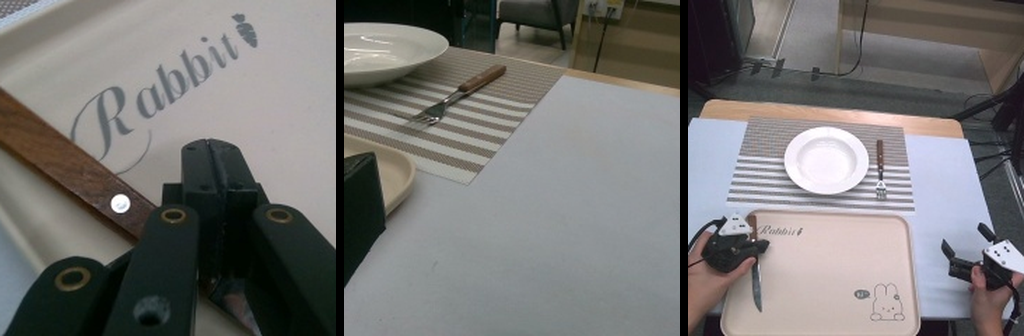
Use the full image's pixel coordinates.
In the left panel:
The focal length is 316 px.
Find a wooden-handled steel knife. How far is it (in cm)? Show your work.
Location: (58, 160)
Edge pixels: (46, 177), (70, 142)
Apparent size = √((70 − 46)² + (177 − 142)²) = 42 px
Actual size ≈ 1.4 cm
Distance from the camera = focal length × actual size ÷ apparent size = 316 × 1.4 ÷ 42 = 10.5 cm
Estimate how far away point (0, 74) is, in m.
0.118
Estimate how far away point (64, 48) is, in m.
0.128
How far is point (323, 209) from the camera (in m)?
0.118
